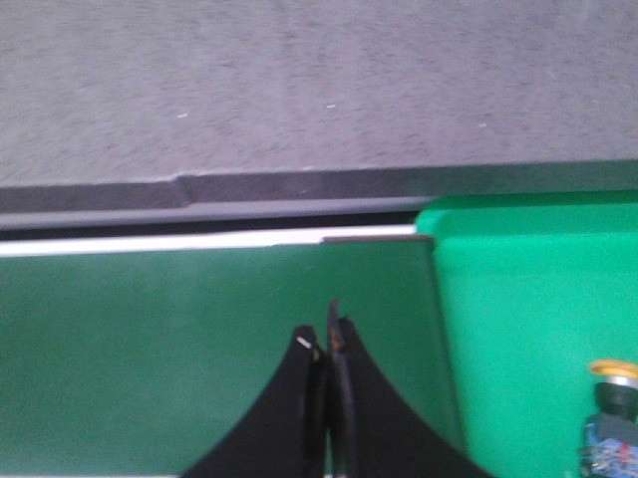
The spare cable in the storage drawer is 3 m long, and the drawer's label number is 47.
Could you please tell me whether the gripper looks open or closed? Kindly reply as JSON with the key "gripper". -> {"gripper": "closed"}
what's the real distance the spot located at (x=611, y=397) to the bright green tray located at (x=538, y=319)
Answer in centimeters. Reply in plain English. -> ~7.1 centimeters
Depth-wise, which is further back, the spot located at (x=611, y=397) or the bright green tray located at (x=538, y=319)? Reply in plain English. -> The bright green tray, it's more distant.
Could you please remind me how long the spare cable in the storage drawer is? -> The spare cable is 3 m long.
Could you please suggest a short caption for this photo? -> Dark gripper above green surfaces
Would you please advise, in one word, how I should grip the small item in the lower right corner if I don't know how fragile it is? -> Gently
